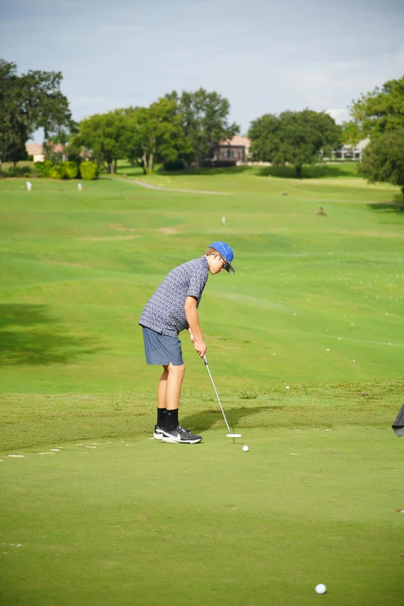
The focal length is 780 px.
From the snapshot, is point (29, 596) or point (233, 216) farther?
point (233, 216)

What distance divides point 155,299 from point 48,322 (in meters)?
11.2

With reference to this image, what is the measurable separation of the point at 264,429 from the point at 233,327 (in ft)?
35.8

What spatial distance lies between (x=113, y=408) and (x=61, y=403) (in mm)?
865

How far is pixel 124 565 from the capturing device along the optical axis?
170 inches

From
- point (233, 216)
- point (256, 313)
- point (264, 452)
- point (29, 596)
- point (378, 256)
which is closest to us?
point (29, 596)

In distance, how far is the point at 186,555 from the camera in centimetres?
448

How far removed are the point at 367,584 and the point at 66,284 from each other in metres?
21.3

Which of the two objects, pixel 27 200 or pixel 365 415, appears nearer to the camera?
pixel 365 415

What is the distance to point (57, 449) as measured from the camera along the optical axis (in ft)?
25.6

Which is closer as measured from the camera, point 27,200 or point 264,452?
point 264,452

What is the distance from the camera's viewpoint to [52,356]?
15.9 m

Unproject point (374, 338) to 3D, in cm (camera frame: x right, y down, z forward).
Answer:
(477, 99, 2175)

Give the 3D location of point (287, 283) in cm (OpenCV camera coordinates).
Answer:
(352, -80, 3231)

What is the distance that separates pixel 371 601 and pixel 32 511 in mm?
2501

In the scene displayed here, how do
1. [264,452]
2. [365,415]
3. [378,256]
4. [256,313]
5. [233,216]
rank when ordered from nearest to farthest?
[264,452], [365,415], [256,313], [378,256], [233,216]

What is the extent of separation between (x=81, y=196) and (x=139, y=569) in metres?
72.6

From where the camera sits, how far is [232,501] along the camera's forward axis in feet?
18.6

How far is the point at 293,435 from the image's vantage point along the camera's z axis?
862cm

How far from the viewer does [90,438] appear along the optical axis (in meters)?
8.61

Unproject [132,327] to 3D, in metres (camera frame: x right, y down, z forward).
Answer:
(-1.68, 0.60, 19.06)

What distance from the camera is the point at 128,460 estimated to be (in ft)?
23.6

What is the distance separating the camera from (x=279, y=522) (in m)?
5.16
